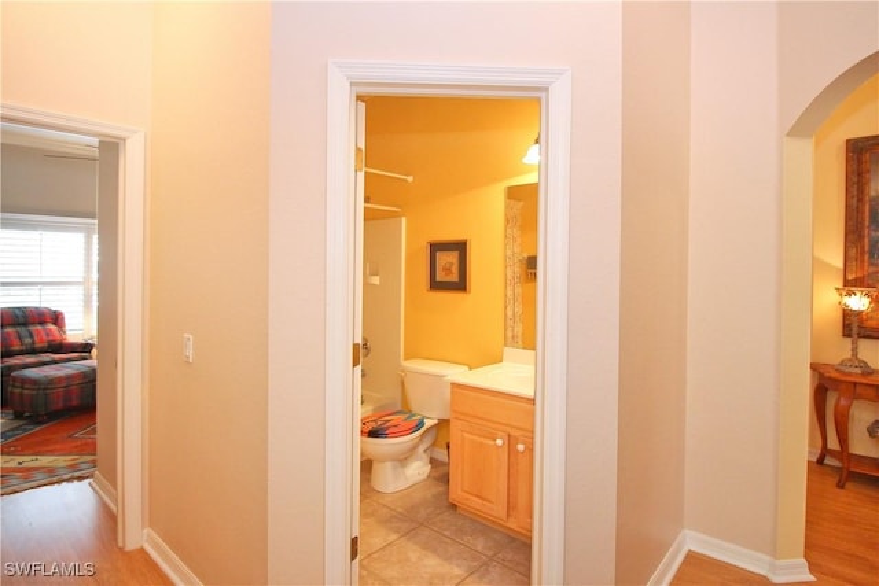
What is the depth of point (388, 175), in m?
3.234
